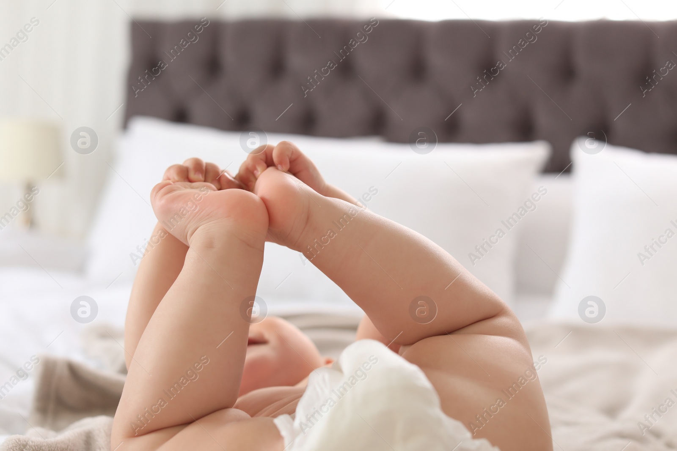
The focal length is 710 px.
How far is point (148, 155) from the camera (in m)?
1.254
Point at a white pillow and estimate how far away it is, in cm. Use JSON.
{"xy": [353, 168], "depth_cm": 113.8}
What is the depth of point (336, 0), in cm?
148.5
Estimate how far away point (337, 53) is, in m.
1.391
